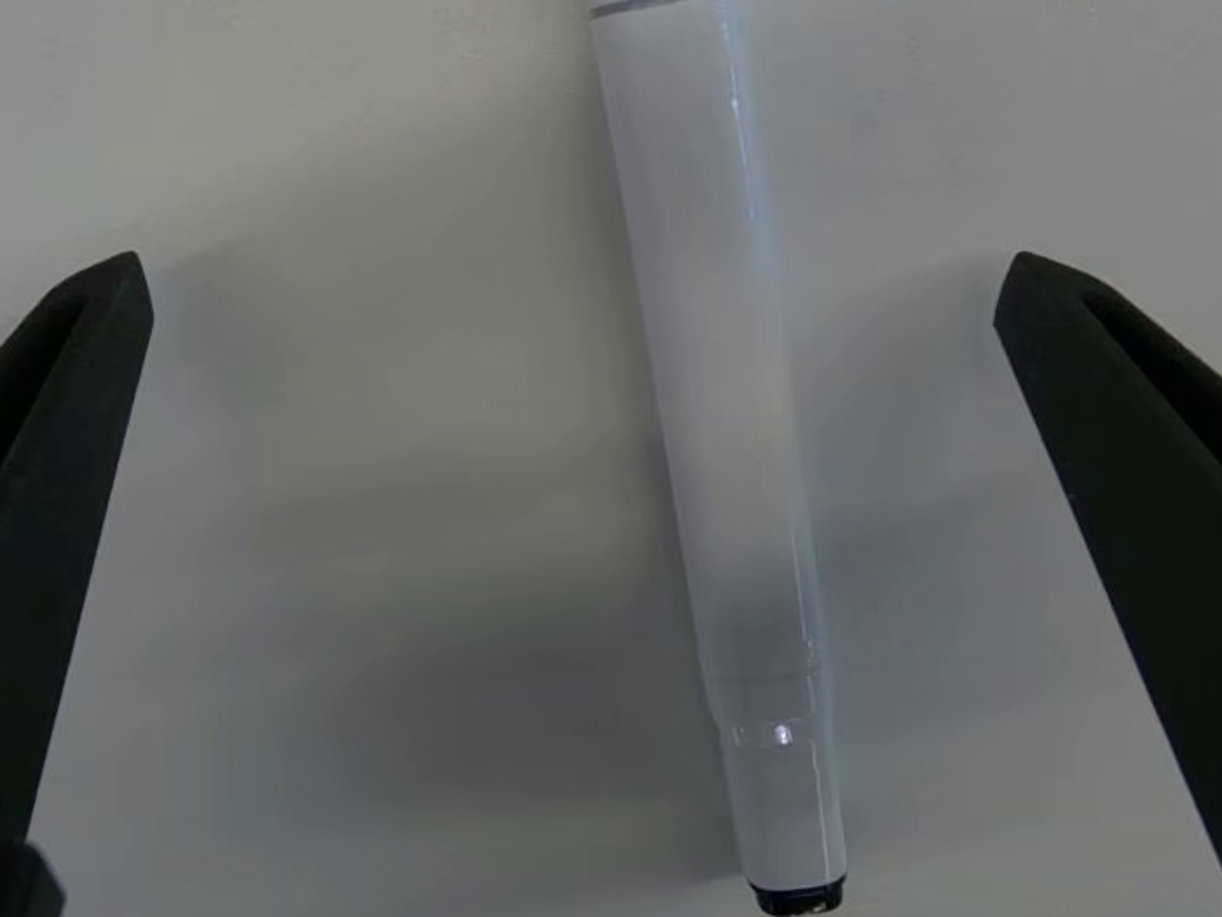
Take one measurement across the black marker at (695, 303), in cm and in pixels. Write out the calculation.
Physical size ≈ 1.7 cm
Edges: (641, 312), (780, 290)
Size in pixels = √((780 − 641)² + (312 − 290)²) = 141 px
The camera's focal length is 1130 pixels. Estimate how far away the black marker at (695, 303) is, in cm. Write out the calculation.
Depth = focal length × physical size / size in pixels = 1130 × 1.7 / 141 = 13.6 cm
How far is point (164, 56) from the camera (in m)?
0.140
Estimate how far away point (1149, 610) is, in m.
0.094
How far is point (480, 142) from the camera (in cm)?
14.0
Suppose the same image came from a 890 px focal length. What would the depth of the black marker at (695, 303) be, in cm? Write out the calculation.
Depth = focal length × physical size / size in pixels = 890 × 1.7 / 141 = 10.7 cm
